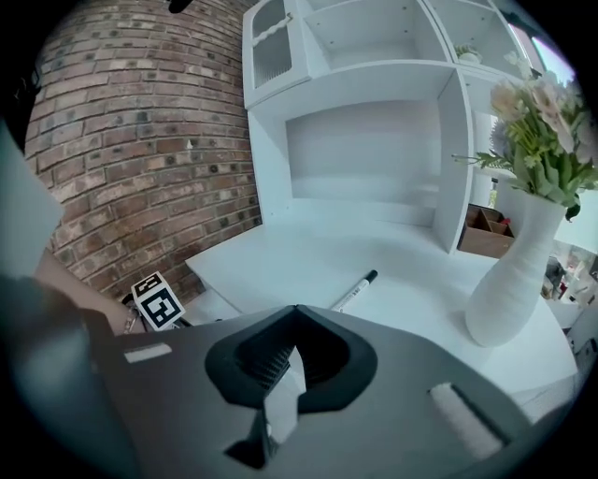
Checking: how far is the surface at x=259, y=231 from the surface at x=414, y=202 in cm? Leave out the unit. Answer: 71.0
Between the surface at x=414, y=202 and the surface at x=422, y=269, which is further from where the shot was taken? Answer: surface at x=414, y=202
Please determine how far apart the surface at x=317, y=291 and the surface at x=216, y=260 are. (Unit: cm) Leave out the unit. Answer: 30.1
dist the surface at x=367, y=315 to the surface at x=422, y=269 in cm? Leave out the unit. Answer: 19.3
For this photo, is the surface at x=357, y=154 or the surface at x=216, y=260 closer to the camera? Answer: surface at x=216, y=260
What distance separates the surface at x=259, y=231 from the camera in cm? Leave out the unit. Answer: 55.9
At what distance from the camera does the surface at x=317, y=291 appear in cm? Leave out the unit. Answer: 24.7
